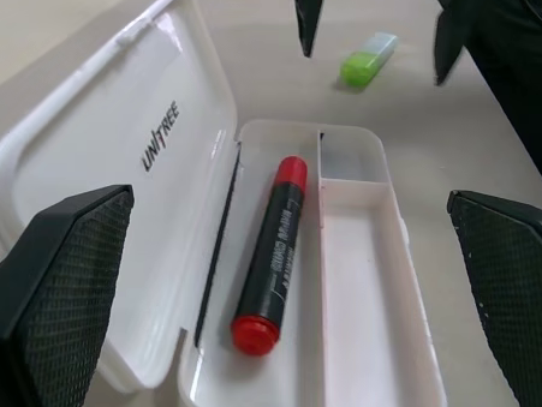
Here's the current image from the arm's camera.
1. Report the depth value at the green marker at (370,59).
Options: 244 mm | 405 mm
405 mm
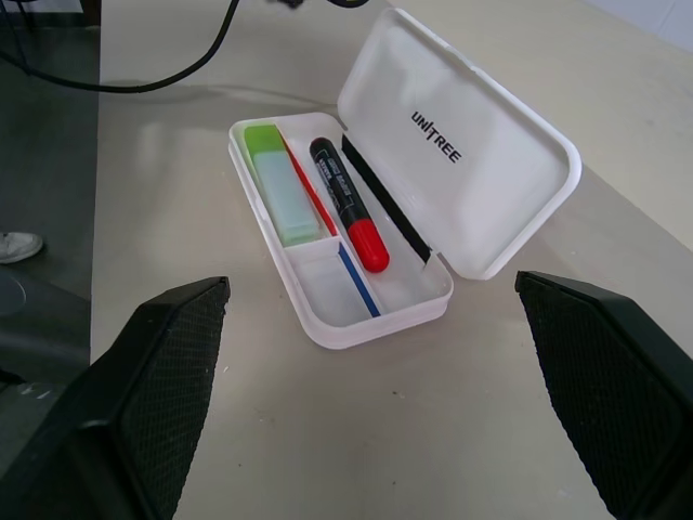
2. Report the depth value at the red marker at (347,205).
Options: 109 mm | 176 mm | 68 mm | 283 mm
283 mm
